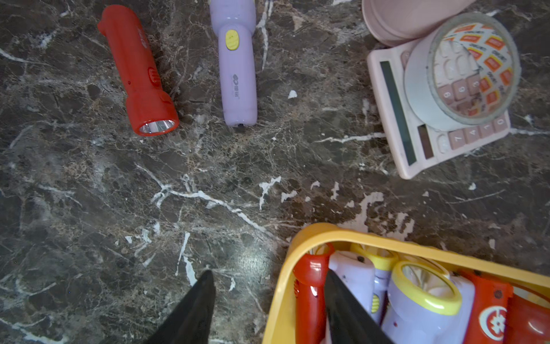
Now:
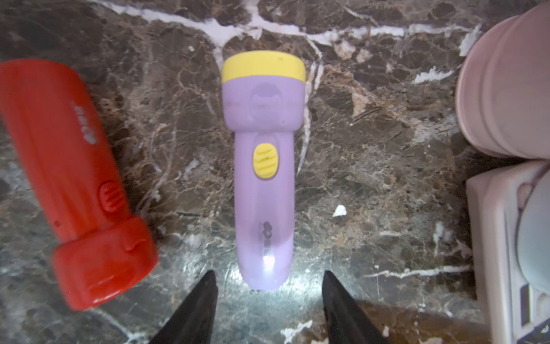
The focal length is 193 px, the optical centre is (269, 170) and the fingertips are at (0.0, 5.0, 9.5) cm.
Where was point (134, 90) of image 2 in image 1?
[165, 28]
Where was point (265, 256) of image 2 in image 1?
[236, 97]
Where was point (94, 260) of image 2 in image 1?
[147, 102]
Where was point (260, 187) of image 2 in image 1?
[230, 54]
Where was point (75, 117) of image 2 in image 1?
[138, 33]
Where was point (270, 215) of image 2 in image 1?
[237, 71]
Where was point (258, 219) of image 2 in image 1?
[230, 74]
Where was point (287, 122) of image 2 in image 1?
[241, 16]
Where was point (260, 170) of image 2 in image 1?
[229, 44]
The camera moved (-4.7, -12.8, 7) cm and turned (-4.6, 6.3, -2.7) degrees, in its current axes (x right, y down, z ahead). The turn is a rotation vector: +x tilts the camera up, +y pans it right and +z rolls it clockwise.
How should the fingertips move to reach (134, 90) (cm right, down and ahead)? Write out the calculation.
In image 1: (165, 28)
Lens distortion: small, but non-square pixels can throw off triangulation
Depth ≈ 12.5 cm
Right of the camera ≈ -8.8 cm
Down from the camera ≈ -4.9 cm
Offset = (right, down, depth) - fingertips = (-8.8, -4.9, 12.5) - (0.0, 5.0, 9.5) = (-8.8, -9.9, 3.0) cm
Between the fingers? no
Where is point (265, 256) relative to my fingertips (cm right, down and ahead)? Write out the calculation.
In image 1: (236, 97)
Lens distortion: small
With the camera's turn undone = (236, 97) rotated by (4.6, -6.3, 2.7) degrees = (216, 74)
Disparity in y = 74 - 256 = -182 px
Pixels from centre = 74 - 170 = -96 px
Depth = (focal length × move down - pixels from centre × move ahead) / disparity = (193 × (-12.8) - (-96) × 7) / (-182) = (-2470.4 - (-672)) / (-182) = -1798.4 / (-182) = 9.9 cm
Right of the camera ≈ -0.2 cm
Down from the camera ≈ 4.1 cm
Offset = (right, down, depth) - fingertips = (-0.2, 4.1, 9.9) - (0.0, 5.0, 9.5) = (-0.2, -0.9, 0.4) cm
Between the fingers? maybe
